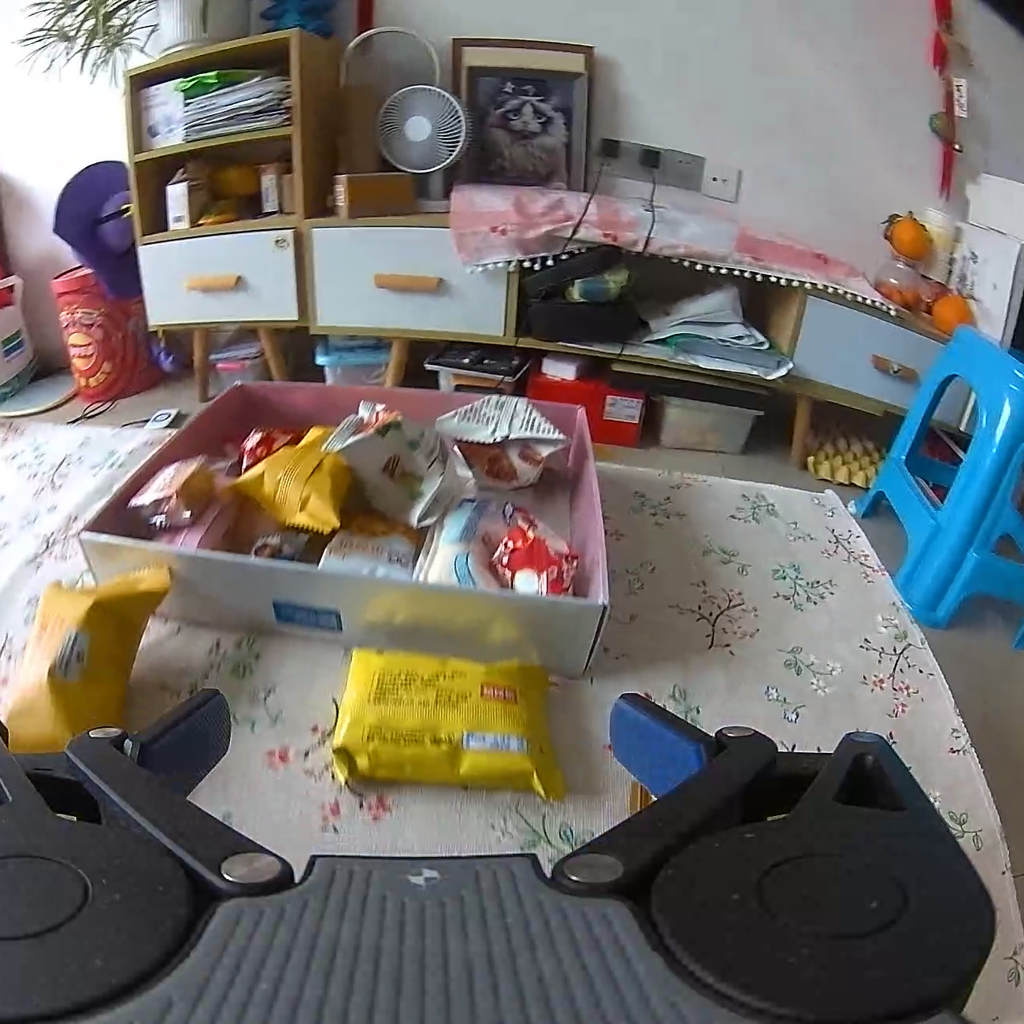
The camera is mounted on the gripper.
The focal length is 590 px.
- Give the 3D distance separating the yellow packet at (417, 716) and the pink-lined box at (220, 588). A rough figure will do.
- 11cm.
- What distance is the yellow packet at (417, 716) from the camera at? A rough figure will do.
- 21cm.
- What's the end-to-end length of the yellow packet at (417, 716)? A rough figure will do.
- 8cm.
- What is the distance between the camera and the pink-lined box? A rough figure will do.
- 26cm.
